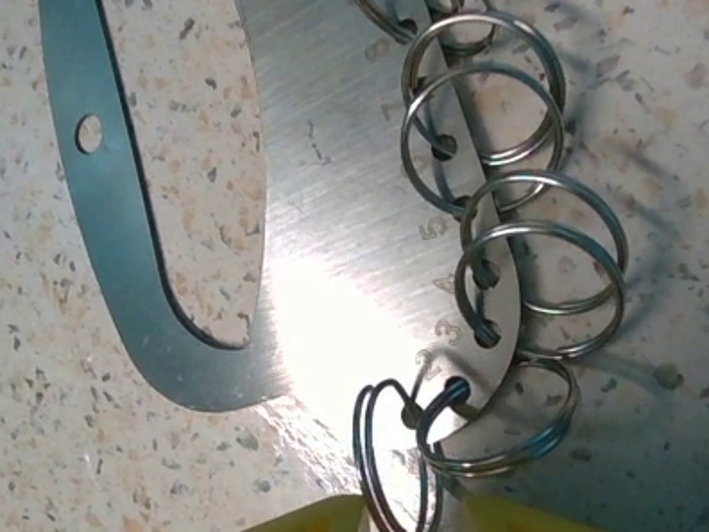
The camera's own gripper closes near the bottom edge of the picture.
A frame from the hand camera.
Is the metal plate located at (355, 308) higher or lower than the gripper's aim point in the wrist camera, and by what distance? Move 16 mm up.
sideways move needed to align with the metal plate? About 9 mm to the left.
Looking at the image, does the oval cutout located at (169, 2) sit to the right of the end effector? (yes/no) No.
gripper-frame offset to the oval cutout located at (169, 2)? Move 47 mm to the left, 59 mm up and 74 mm forward.
